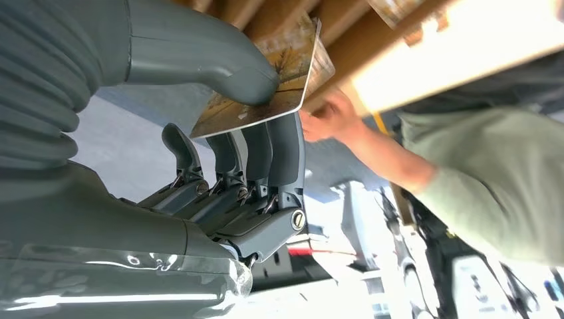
1. What depth does the camera see point (499,216) at?
[a] 0.241 m
[b] 1.002 m
[c] 0.492 m
c
2. What's the z-distance of point (519,225) from the camera?
[a] 0.743 m
[b] 0.486 m
b
3. What's the camera's distance to point (459,203)?
[a] 0.494 m
[b] 0.325 m
a
4. At what distance from the camera does point (513,228) appear?
[a] 0.488 m
[b] 0.278 m
a
5. Point (519,225) from point (459,203), distance?
[a] 0.105 m
[b] 0.061 m
a
